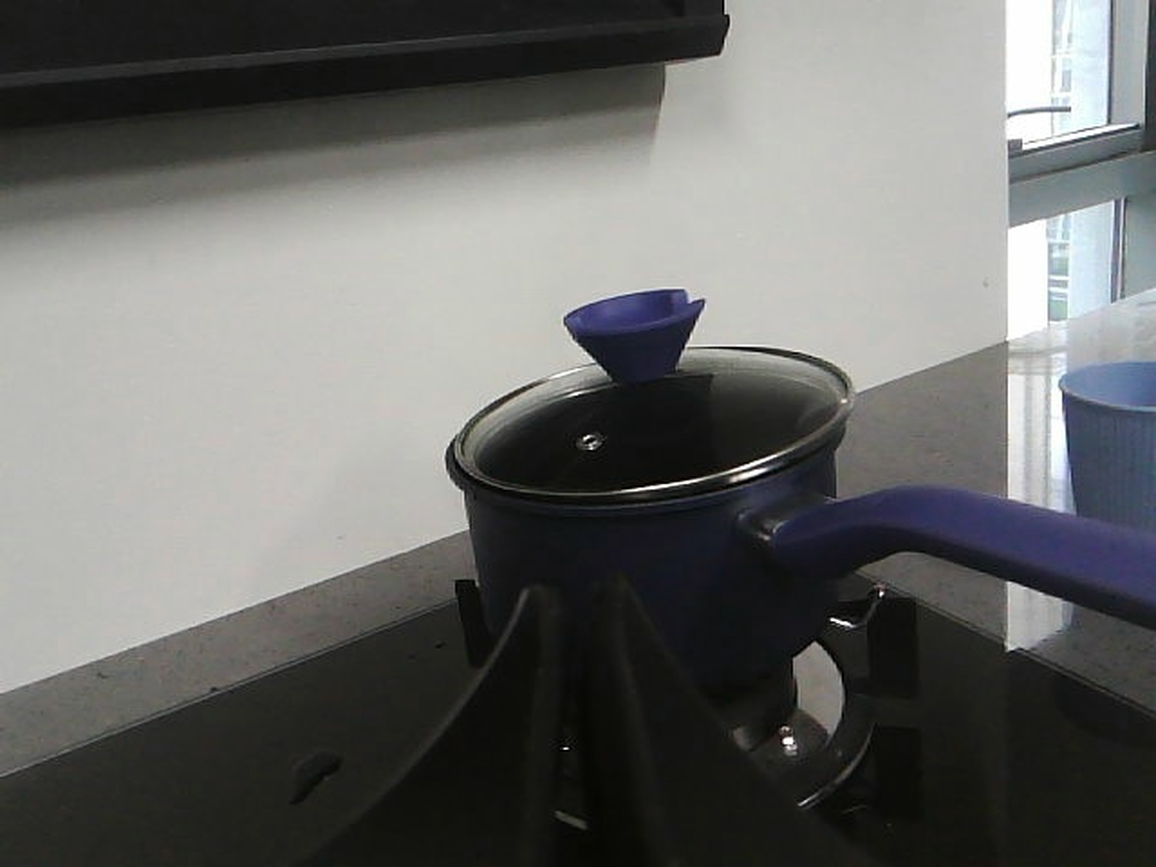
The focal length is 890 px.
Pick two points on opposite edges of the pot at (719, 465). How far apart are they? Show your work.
Actual size ~ 12.4 cm
Edge pixels: (763, 675), (846, 376)
Apparent size = sqrt((846 - 763)**2 + (675 - 376)**2) = 310 px
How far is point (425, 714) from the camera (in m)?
0.453
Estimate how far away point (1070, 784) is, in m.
0.351
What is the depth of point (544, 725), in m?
0.076
